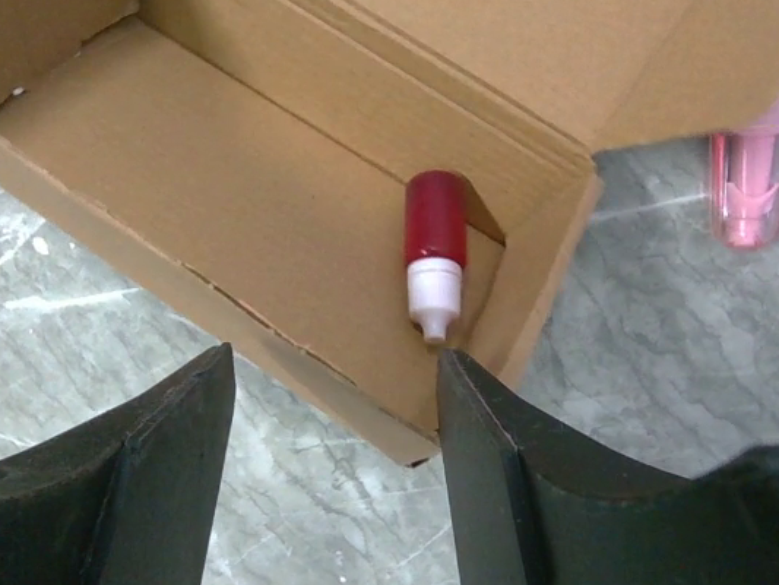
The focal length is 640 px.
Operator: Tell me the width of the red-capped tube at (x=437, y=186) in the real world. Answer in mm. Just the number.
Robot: 19
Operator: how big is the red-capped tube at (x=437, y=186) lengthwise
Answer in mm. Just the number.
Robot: 57
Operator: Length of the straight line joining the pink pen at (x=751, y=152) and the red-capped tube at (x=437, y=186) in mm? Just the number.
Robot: 100
